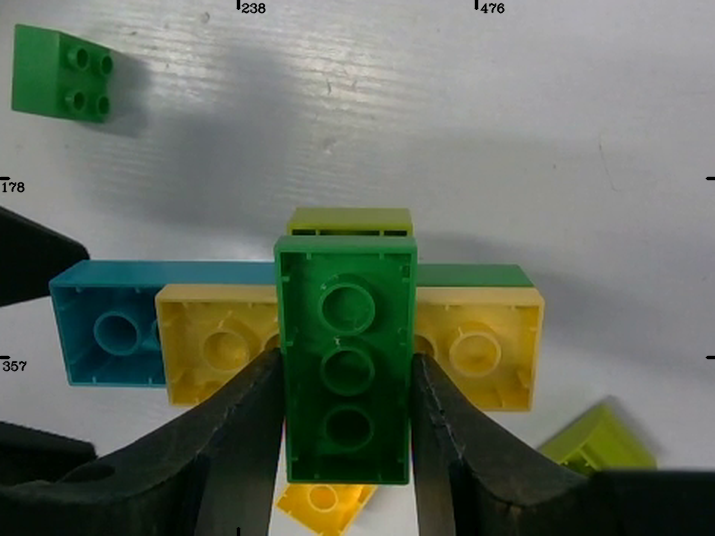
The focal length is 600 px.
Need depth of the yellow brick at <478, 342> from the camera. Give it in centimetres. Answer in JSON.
{"value_cm": 15.6}

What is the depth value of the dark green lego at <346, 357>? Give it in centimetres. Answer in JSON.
{"value_cm": 14.2}

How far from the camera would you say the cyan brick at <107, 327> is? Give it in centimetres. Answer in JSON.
{"value_cm": 16.4}

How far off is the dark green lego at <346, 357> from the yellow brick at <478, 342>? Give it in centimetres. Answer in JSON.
{"value_cm": 3.7}

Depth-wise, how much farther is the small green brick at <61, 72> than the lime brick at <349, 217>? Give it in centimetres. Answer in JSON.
{"value_cm": 7.0}

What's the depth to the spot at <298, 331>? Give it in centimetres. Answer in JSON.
{"value_cm": 14.2}

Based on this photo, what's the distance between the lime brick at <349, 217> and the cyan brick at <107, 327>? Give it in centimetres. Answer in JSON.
{"value_cm": 7.3}

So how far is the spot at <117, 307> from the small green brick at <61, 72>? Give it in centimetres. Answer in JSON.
{"value_cm": 11.6}

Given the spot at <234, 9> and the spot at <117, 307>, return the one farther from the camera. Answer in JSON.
{"value": "spot at <234, 9>"}

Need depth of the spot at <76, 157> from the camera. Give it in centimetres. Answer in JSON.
{"value_cm": 26.3}

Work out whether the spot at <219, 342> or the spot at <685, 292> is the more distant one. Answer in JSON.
{"value": "spot at <685, 292>"}

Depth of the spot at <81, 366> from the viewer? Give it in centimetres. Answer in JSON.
{"value_cm": 16.6}

